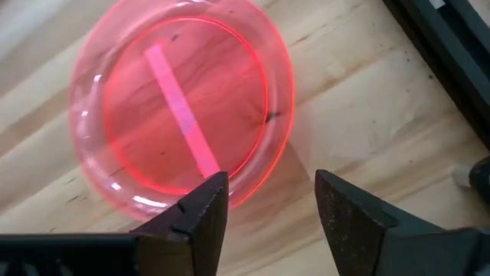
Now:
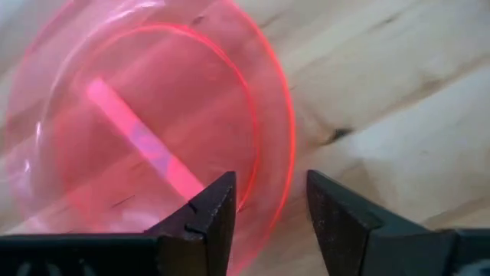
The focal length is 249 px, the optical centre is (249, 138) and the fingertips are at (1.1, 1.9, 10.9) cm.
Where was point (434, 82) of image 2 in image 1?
[332, 80]
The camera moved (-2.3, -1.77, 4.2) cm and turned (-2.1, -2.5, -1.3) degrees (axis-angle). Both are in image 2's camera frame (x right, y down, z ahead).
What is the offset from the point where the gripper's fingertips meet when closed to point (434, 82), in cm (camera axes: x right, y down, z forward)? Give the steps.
Match in image 1: (332, 80)
Lens distortion: small
With the camera's turn undone = (332, 80) rotated by (2.1, 2.5, 1.3) degrees = (347, 71)
Disparity in x = 347 - 434 = -87 px
Pixels from centre = 347 - 249 = 98 px
Depth = (focal length · move right - pixels from centre · move ahead) / disparity = (249 · (-2.3) - 98 · 4.2) / (-87) = (-572.7 - 411.6) / (-87) = -984.3 / (-87) = 11.3 cm
Right of the camera = (x - centre x) · depth / focal length = (434 - 249) · 11.3 / 249 = 8.4 cm
Down from the camera = (y - centre y) · depth / focal length = (82 - 138) · 11.3 / 249 = -2.5 cm
Offset = (right, down, depth) - fingertips = (8.4, -2.5, 11.3) - (1.1, 1.9, 10.9) = (7.3, -4.4, 0.4) cm
Between the fingers? no
